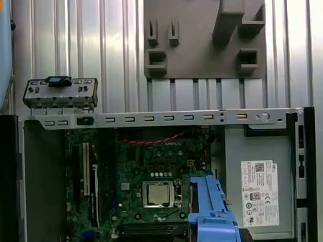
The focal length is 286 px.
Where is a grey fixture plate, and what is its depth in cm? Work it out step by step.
Pixel: (205, 13)
Edge pixels: (144, 16), (264, 12)
Apparent size = √((264 − 144)² + (16 − 12)²) = 120 px
Actual size ≈ 20.0 cm
Depth = focal length × actual size / apparent size = 286 × 20.0 / 120 = 47.7 cm
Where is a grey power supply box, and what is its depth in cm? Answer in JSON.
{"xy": [260, 190], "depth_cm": 33.4}
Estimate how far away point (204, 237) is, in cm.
11.9
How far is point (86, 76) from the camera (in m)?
0.490
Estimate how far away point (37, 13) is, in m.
0.490
